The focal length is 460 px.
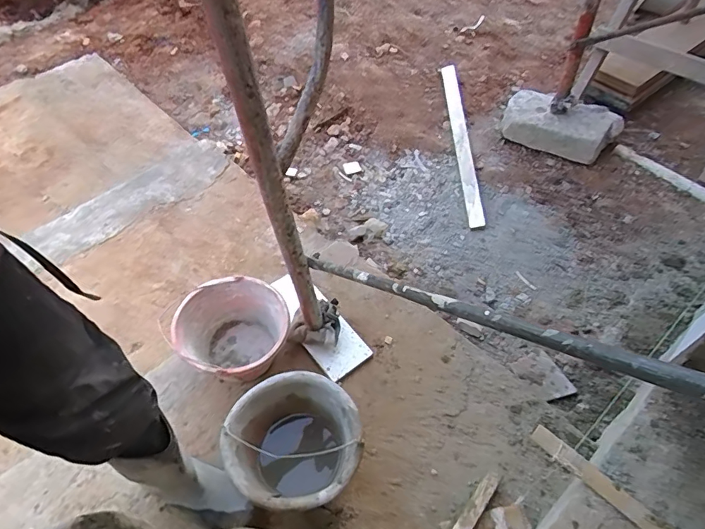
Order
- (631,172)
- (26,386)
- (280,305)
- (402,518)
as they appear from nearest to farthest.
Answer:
(26,386)
(402,518)
(280,305)
(631,172)

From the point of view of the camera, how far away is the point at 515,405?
1050 mm

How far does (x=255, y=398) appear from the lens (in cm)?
92.1

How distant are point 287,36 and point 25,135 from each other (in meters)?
1.245

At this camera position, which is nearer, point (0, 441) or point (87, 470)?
point (87, 470)

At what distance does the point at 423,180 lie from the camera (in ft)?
5.703

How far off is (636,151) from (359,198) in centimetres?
97.0

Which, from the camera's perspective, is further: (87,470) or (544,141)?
(544,141)

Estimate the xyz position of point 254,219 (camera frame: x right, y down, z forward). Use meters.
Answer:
(-0.322, -0.150, 1.533)

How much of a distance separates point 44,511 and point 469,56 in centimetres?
215.6

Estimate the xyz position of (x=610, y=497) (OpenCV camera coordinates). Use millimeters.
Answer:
(462, 416, 830)

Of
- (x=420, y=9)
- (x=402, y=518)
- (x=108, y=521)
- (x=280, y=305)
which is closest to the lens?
(x=108, y=521)

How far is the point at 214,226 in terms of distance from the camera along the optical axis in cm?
153.6

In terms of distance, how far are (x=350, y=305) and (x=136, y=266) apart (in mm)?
699

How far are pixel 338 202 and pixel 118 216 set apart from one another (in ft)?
2.486

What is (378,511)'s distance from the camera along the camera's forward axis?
3.080 ft

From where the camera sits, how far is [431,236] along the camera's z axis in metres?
1.592

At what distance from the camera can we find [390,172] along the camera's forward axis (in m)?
1.794

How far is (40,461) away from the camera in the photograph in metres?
1.007

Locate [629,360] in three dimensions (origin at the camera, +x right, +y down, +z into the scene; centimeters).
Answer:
(22.7, 7.9, 38.1)

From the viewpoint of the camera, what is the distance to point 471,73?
2022mm

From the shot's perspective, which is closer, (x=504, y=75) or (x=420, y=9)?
(x=504, y=75)

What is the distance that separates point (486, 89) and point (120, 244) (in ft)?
4.994
